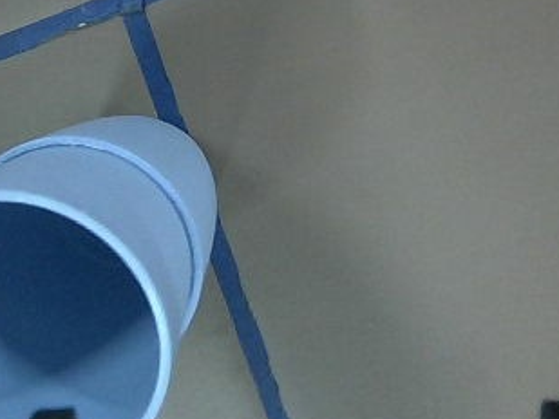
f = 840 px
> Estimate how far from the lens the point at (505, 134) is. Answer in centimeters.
34.0 cm, roughly.
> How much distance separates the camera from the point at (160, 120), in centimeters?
34.2 cm.
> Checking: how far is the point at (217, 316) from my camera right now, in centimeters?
Looks like 36.8 cm.
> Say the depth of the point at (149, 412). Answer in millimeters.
It's roughly 216 mm from the lens.
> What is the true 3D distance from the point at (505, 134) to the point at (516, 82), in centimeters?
Roughly 2.1 cm in a straight line.
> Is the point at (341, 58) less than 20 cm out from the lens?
nope
